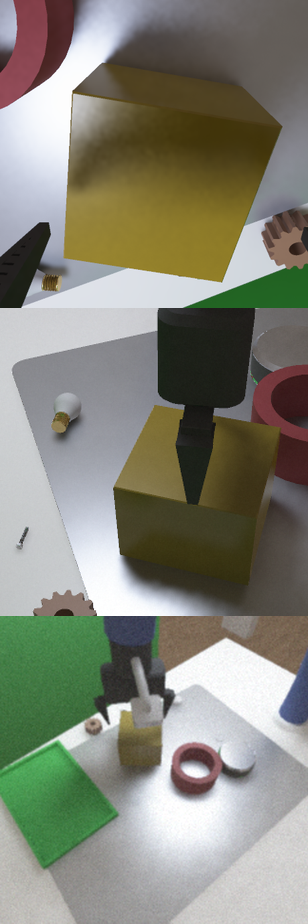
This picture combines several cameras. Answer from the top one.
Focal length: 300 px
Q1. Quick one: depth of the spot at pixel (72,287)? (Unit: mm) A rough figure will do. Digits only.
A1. 289

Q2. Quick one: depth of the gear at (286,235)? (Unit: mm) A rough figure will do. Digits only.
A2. 230

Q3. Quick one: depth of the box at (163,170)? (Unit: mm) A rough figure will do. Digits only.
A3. 144

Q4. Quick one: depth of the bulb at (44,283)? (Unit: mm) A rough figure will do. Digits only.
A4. 263

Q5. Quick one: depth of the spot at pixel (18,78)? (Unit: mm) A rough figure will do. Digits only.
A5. 152

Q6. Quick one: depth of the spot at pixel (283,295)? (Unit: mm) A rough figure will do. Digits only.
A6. 620

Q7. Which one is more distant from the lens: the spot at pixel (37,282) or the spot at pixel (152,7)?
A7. spot at pixel (37,282)

